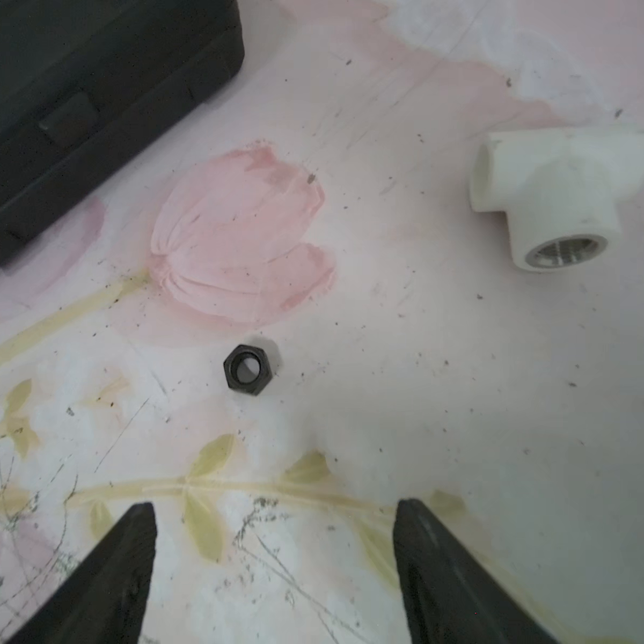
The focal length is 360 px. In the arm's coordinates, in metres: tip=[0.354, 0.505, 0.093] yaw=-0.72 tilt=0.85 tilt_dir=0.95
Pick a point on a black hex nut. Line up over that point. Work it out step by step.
Black hex nut: at (246, 352)
Where the gripper would land: (291, 502)
Gap right in the image ≈ -0.021 m
Gap up in the image ≈ 0.063 m
Image right, in the arm's axes = (cos(yaw), sin(yaw)) = (cos(-0.72), sin(-0.72)) = (0.752, -0.659)
Image up, in the arm's axes = (-sin(yaw), cos(yaw)) = (0.659, 0.752)
Move = gap right × image right + gap up × image up = -0.021 × (0.752, -0.659) + 0.063 × (0.659, 0.752) = (0.026, 0.061) m
New position = tip + move = (0.354, 0.505) + (0.026, 0.061) = (0.380, 0.566) m
Distance to move = √(0.026² + 0.061²) = 0.066 m
Lined up before the move (within 0.02 m)? 0.066 ≥ 0.02, so no
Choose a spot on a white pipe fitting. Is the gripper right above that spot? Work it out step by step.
White pipe fitting: at (557, 175)
Where the gripper would land: (291, 502)
Gap right in the image ≈ 0.122 m
Gap up in the image ≈ 0.127 m
Image right, in the arm's axes = (cos(yaw), sin(yaw)) = (cos(-0.72), sin(-0.72)) = (0.752, -0.659)
Image up, in the arm's axes = (-sin(yaw), cos(yaw)) = (0.659, 0.752)
Move = gap right × image right + gap up × image up = 0.122 × (0.752, -0.659) + 0.127 × (0.659, 0.752) = (0.175, 0.015) m
New position = tip + move = (0.354, 0.505) + (0.175, 0.015) = (0.529, 0.520) m
Distance to move = √(0.175² + 0.015²) = 0.176 m
Lined up (within 0.02 m)? 0.176 ≥ 0.02, so no
